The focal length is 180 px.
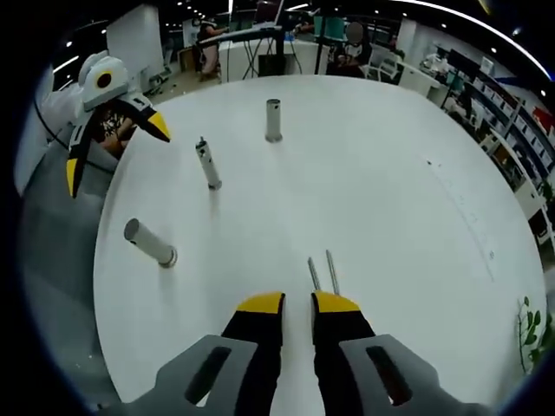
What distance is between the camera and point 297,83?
0.43m

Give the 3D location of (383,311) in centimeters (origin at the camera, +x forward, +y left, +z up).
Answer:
(14.1, -9.0, -9.4)

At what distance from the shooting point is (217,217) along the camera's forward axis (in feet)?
0.62

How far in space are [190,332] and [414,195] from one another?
314 mm

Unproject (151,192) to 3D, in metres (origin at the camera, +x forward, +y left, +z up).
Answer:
(0.203, 0.190, 0.028)

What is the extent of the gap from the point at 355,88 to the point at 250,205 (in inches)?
20.25

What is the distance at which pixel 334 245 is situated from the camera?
0.581 feet

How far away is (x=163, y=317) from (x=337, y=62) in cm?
239.4

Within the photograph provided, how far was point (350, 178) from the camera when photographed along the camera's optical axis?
228 millimetres

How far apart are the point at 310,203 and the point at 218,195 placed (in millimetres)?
105

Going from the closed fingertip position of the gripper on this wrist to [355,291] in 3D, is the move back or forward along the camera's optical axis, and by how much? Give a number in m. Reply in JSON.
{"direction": "forward", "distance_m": 0.027}

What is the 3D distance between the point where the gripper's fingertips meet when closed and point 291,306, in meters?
0.03

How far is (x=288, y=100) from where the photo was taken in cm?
35.4

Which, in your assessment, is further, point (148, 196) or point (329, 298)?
point (148, 196)

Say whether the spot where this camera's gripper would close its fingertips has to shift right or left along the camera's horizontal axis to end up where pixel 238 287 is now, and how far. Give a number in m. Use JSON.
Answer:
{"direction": "left", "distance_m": 0.048}

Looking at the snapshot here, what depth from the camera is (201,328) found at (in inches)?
4.98

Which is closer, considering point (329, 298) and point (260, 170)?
point (329, 298)

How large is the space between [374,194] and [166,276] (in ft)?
0.84

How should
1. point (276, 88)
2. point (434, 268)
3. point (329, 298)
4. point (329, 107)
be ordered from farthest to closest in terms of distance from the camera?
point (276, 88) → point (329, 107) → point (434, 268) → point (329, 298)

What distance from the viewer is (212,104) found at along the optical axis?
346 millimetres

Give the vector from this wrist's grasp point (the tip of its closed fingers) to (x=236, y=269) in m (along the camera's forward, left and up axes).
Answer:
(0.034, 0.052, 0.009)

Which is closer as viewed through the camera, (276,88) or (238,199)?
(238,199)

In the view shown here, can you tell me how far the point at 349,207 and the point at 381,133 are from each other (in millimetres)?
214

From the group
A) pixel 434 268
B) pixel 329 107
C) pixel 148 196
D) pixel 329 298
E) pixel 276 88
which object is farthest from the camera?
pixel 276 88

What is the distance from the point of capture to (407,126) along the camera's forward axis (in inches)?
13.59

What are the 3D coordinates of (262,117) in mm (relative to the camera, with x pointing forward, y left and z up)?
(305, 48, 175)

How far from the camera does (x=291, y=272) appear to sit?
0.529 ft
